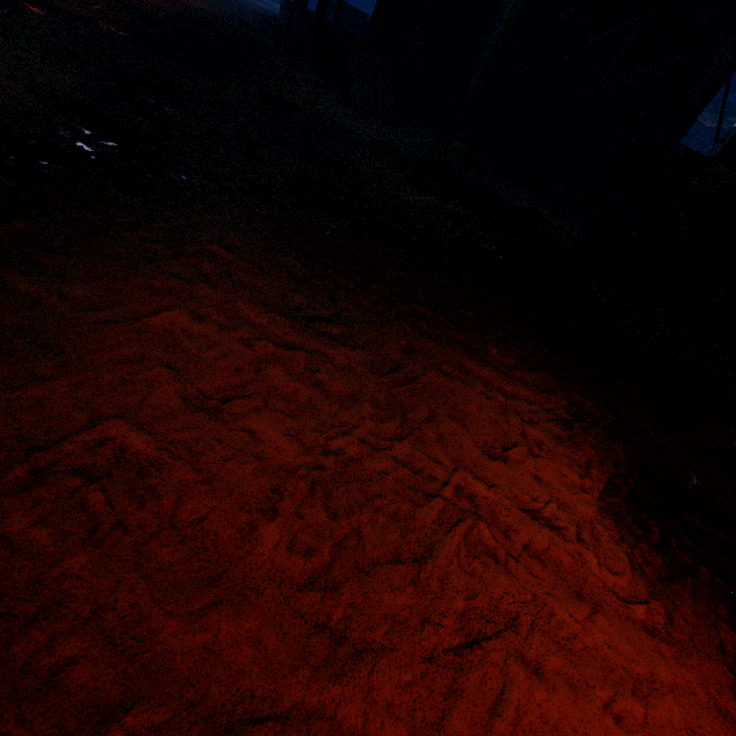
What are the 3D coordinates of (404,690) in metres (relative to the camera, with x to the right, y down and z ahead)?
(0.10, 0.93, 1.07)

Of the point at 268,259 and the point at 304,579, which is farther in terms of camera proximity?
the point at 268,259

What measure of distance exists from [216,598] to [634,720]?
1413 millimetres

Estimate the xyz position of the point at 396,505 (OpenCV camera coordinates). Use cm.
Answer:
(11, 56, 150)

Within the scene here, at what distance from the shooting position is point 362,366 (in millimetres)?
2025

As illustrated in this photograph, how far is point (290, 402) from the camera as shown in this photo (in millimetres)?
1679

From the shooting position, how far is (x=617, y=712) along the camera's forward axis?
1.23 meters

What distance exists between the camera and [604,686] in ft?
4.17

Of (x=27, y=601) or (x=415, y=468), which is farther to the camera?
(x=415, y=468)

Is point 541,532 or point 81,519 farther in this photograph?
point 541,532

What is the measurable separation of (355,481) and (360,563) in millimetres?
312

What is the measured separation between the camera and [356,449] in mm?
1606

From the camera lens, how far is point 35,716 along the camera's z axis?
0.80 m

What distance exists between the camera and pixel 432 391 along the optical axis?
2103 millimetres

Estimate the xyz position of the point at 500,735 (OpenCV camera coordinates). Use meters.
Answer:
(0.38, 1.06, 1.07)

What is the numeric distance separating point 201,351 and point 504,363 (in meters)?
1.94

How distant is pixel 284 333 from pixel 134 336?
0.68 m

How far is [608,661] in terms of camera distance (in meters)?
1.35

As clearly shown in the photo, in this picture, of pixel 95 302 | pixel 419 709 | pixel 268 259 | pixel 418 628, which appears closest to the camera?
pixel 419 709

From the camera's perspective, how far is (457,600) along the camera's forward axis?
1.30 m

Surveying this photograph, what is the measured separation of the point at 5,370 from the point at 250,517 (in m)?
1.01

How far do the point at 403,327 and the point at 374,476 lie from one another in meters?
1.14

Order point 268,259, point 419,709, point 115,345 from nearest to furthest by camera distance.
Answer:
point 419,709, point 115,345, point 268,259
